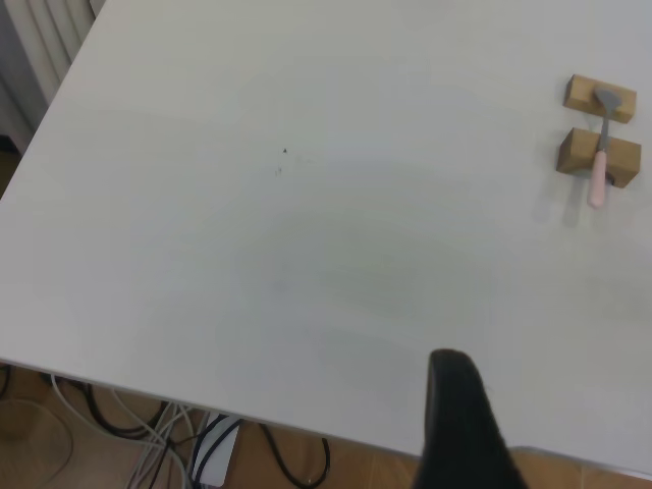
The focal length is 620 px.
Which sits in front relative to the camera, the surface at (221, 165) or the surface at (34, 427)?
the surface at (221, 165)
The surface at (3, 294) vs the surface at (267, 444), which is nearer the lens?
the surface at (3, 294)
Could you figure out which of the surface at (36, 110) and the surface at (602, 276) is farther away?
the surface at (36, 110)
If I drew a straight line from the surface at (267, 444) to the surface at (34, 427), how long would it be?
49.7 centimeters
Is the surface at (424, 357) more distant from the camera than 21 centimeters?
yep
How far apart, point to point, are the surface at (602, 276) and the surface at (221, 165)?
34.8 centimeters
